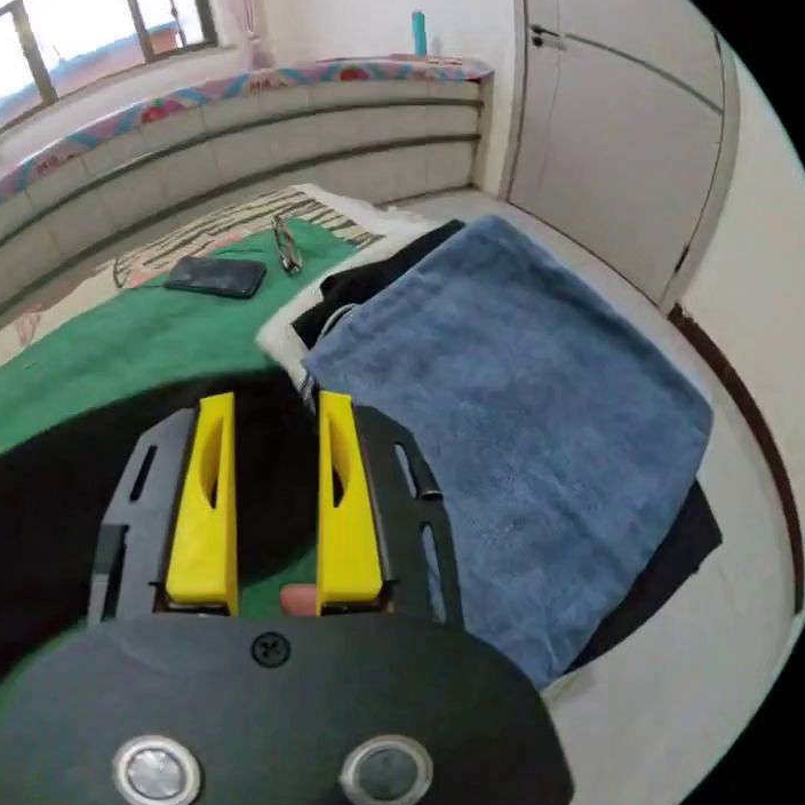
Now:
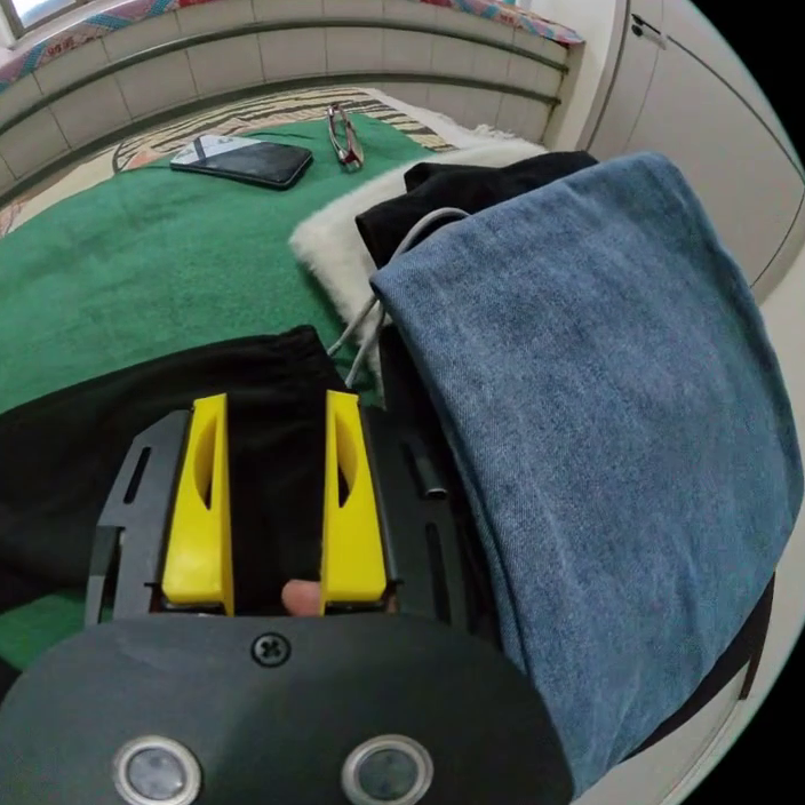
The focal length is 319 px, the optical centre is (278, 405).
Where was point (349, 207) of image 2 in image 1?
[289, 314]
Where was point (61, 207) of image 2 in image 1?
[81, 320]
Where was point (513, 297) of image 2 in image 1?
[379, 354]
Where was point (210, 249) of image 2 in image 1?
[206, 350]
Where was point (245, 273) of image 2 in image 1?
[231, 365]
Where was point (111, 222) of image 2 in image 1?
[128, 333]
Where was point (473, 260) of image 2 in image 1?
[355, 339]
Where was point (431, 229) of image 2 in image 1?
[336, 321]
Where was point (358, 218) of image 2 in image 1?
[294, 323]
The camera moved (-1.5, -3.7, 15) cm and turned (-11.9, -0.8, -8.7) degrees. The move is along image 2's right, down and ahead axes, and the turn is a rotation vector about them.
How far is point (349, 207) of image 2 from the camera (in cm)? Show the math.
Match in image 1: (289, 314)
Lens distortion: too large to triangulate
Depth by eye ≈ 23.4 cm
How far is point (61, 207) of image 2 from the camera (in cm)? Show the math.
Match in image 1: (81, 320)
Lens distortion: too large to triangulate
Depth by eye ≈ 39.6 cm
